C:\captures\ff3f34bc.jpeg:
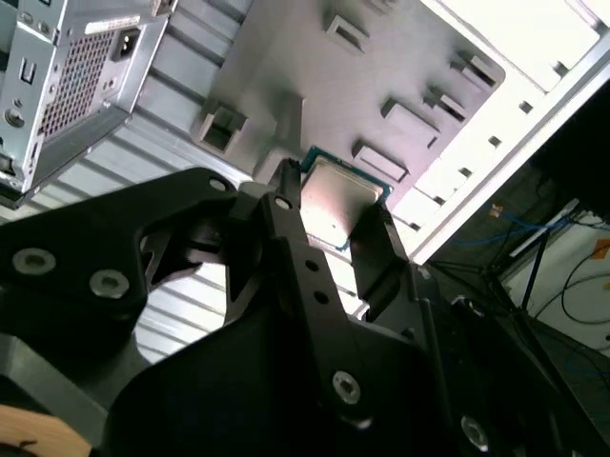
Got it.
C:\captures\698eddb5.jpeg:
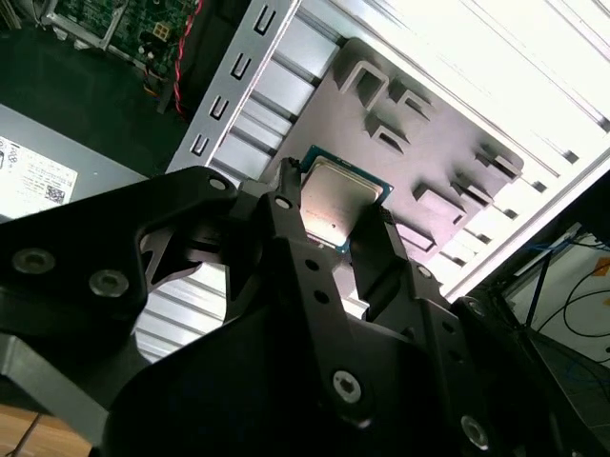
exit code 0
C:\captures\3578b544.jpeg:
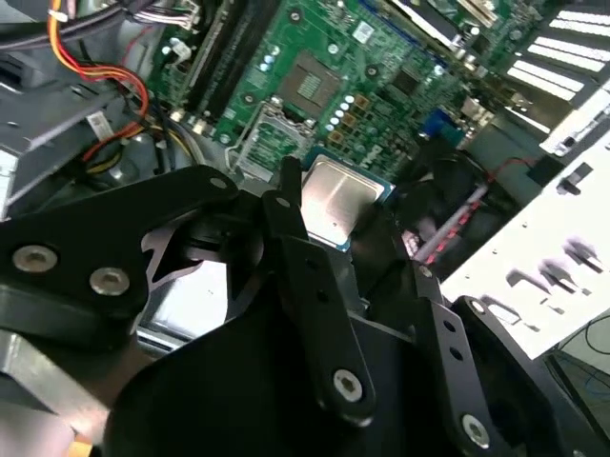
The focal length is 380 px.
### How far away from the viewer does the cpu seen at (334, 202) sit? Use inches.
6

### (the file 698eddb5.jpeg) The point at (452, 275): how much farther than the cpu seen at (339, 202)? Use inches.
12

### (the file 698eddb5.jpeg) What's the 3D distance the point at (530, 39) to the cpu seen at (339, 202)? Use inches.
11

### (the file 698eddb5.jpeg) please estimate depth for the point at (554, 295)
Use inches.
56

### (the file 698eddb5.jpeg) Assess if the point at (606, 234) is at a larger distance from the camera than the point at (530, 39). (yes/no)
Yes.

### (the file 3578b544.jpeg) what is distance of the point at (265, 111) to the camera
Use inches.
13

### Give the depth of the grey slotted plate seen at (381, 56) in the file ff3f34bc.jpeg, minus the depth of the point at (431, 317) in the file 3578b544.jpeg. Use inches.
9

